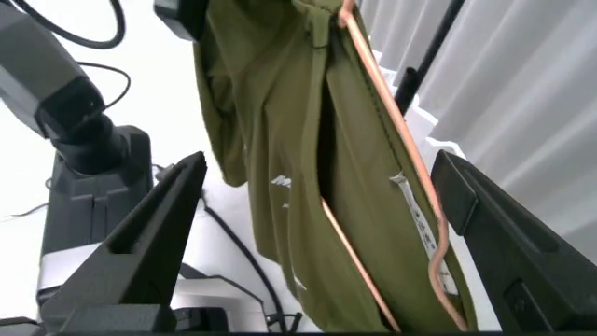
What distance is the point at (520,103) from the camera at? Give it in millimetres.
about 1091 mm

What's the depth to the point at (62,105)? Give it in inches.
about 15.0 in

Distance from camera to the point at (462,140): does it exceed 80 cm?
yes

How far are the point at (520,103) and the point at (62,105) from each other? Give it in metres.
about 1.331 m

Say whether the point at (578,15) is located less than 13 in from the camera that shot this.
no

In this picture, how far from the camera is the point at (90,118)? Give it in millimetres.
about 416 mm

